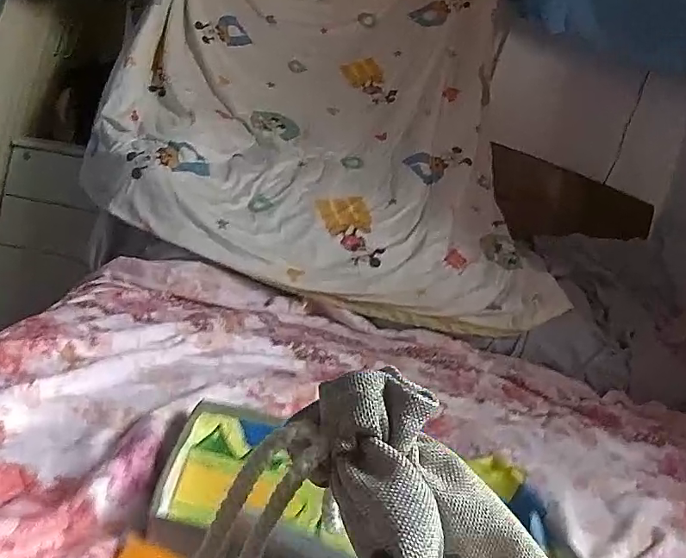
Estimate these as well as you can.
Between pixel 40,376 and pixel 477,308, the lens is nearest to pixel 40,376.
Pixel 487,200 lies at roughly 1.5 metres from the camera.
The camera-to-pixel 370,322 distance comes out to 1.3 metres.
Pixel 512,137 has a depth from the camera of 2.1 metres.
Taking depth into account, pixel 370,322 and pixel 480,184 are 0.5 metres apart.
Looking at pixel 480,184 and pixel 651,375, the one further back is pixel 480,184.
